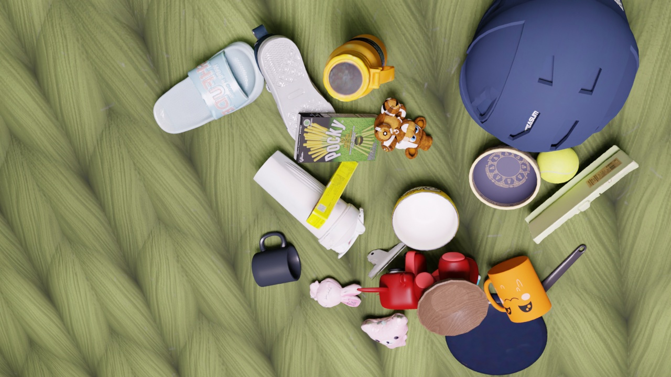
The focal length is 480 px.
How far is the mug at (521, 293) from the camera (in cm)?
89.3
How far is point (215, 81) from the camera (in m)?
0.823
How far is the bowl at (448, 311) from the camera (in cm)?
79.9
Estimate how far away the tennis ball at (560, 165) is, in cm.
80.0
